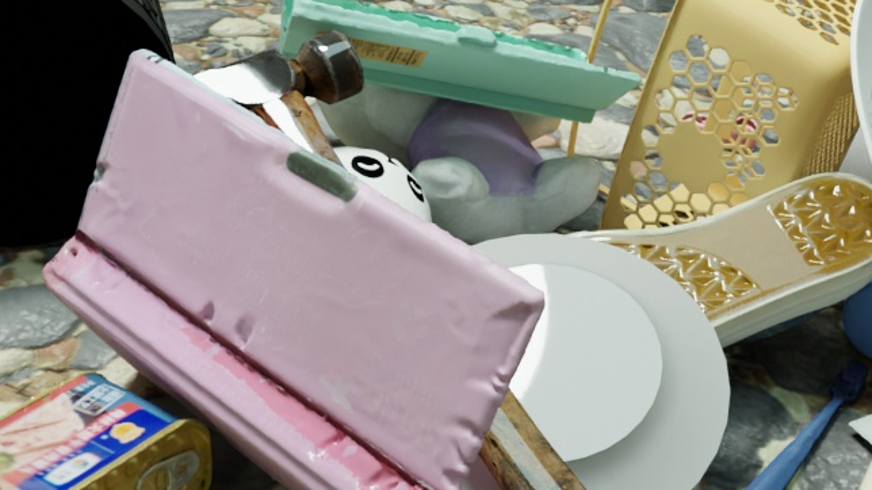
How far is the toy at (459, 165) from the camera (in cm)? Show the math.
Edge pixels: (364, 87), (563, 225)
Actual span ≈ 14.9 cm
Span in the image = √((563 - 364)² + (225 - 87)²) = 242 px
Focal length ≈ 1240 px
Distance from the camera = focal length · actual span / span in the image = 1240 · 14.9 / 242 = 76.3 cm
